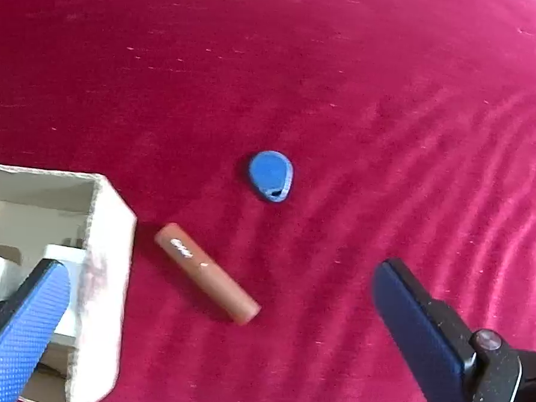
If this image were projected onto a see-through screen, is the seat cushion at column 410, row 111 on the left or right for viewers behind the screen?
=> Left.
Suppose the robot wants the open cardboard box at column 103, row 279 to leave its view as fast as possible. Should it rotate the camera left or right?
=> Right.
